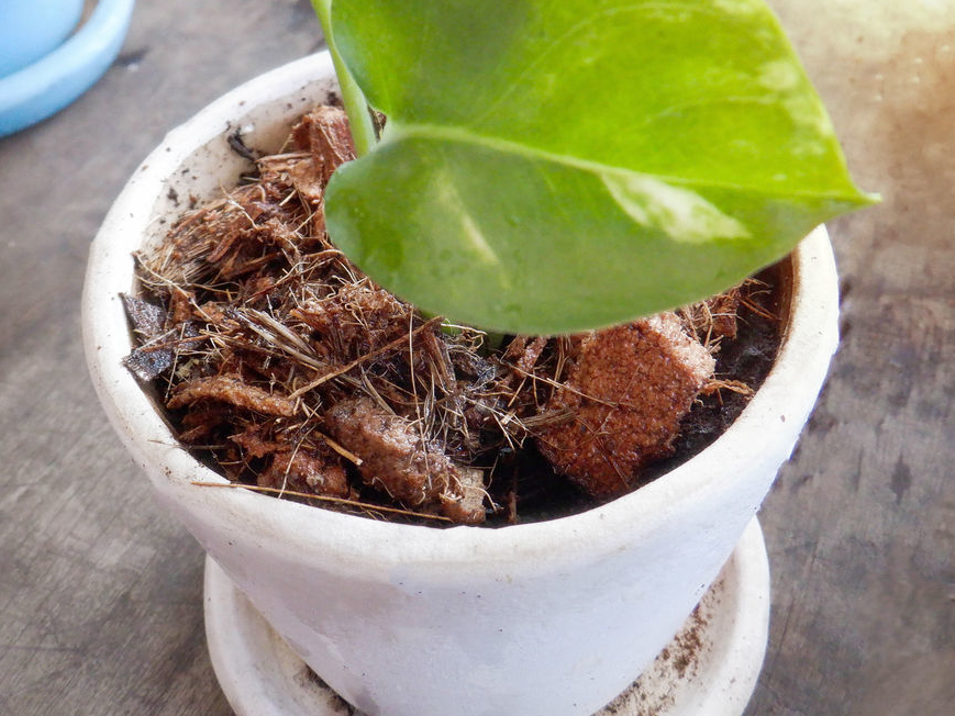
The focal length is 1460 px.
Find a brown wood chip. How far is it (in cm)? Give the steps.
Position in the image: (623, 402)
Edges: (567, 477), (683, 326)
Size in the image = √((683 - 567)² + (477 - 326)²) = 190 px
True size ≈ 3.3 cm
Depth = focal length · true size / size in the image = 1460 · 3.3 / 190 = 25.4 cm
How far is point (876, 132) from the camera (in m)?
0.461
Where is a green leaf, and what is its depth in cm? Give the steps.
Position in the image: (566, 110)
Edges: (337, 0), (810, 227)
Size in the image = √((810 - 337)² + (227 - 0)²) = 525 px
True size ≈ 7.3 cm
Depth = focal length · true size / size in the image = 1460 · 7.3 / 525 = 20.3 cm
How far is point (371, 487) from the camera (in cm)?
25.5
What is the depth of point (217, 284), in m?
0.285
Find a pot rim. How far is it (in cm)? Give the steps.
Position in the image: (391, 537)
Edges: (88, 335), (785, 452)
Size in the image = √((785 - 88)² + (452 - 335)²) = 707 px
True size ≈ 11.3 cm
Depth = focal length · true size / size in the image = 1460 · 11.3 / 707 = 23.3 cm
